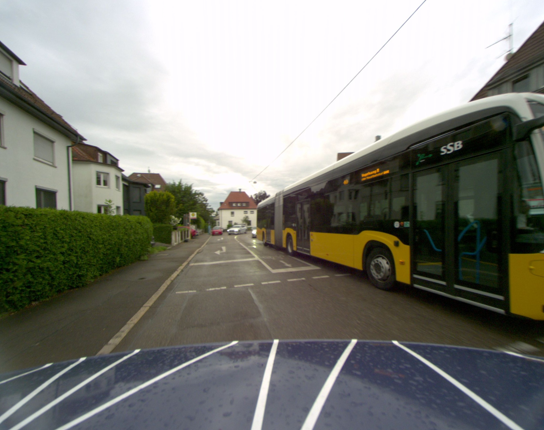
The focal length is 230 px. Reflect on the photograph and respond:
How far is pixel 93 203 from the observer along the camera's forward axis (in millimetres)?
20962

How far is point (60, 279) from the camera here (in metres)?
5.34

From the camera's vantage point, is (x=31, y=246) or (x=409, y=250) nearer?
(x=409, y=250)

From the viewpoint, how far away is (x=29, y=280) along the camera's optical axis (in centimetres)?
446

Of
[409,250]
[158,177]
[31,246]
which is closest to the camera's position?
[409,250]

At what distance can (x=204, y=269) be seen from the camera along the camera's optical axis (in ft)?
29.9

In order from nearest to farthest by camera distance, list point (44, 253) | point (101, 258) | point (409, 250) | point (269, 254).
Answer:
point (409, 250) < point (44, 253) < point (101, 258) < point (269, 254)

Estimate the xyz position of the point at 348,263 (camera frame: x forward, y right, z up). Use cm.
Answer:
(583, 197, -125)

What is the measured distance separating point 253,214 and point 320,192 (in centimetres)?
6535

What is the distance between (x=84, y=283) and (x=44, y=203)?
31.8 feet

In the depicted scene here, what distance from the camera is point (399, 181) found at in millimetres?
4328

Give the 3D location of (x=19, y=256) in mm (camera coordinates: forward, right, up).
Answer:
(4264, -4555, -754)

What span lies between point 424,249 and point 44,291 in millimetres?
7410

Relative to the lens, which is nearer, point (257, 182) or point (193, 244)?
point (193, 244)

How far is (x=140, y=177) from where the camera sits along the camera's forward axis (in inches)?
1684

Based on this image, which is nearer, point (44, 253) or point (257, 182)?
point (44, 253)

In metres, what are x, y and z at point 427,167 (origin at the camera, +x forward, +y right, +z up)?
(3.72, 2.53, 0.76)

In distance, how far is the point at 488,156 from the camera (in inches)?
111

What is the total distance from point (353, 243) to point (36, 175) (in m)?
15.5

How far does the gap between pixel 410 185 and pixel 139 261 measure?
36.9 feet

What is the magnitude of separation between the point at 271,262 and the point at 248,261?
124 cm

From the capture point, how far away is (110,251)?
748 cm

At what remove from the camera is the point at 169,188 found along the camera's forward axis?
130 ft
